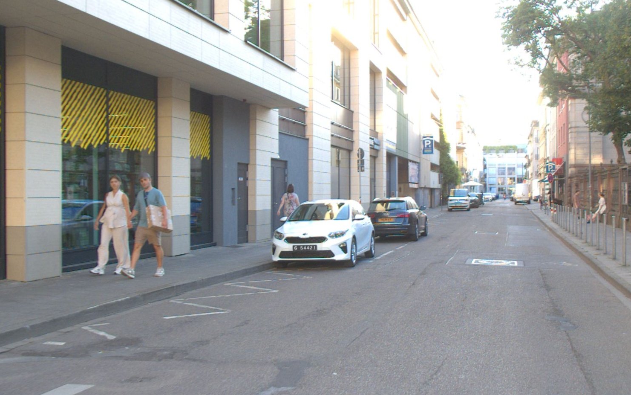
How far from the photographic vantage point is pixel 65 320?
8.25m

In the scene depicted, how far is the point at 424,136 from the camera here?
59.1 metres

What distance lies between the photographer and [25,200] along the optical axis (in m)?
10.9

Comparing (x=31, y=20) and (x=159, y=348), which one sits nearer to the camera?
(x=159, y=348)

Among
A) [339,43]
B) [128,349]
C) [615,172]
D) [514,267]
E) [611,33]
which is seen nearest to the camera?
[128,349]

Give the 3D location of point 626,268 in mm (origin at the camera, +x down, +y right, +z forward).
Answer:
(1316, 6081, 13263)

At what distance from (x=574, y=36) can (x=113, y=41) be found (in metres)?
27.7

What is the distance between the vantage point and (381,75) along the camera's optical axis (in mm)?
40435

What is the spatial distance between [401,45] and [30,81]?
4056 centimetres

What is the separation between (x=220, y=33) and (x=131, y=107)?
2.37 meters

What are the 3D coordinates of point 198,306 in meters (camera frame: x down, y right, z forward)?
(1.45, -1.63, 9.73)

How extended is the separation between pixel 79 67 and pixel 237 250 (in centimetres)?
632

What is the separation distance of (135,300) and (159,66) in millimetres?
5966

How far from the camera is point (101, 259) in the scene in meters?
13.4

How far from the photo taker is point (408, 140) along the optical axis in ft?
172

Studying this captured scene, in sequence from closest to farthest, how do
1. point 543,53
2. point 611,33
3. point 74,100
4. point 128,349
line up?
point 128,349, point 74,100, point 611,33, point 543,53

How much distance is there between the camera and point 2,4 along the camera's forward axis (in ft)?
31.4

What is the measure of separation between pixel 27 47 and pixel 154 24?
2.08 metres

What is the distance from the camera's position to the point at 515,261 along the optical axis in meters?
15.5

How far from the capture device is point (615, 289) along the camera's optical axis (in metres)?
11.2

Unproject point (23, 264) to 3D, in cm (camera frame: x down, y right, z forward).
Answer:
(100, -456, 1095)

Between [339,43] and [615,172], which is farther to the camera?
[339,43]

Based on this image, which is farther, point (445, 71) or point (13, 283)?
point (445, 71)
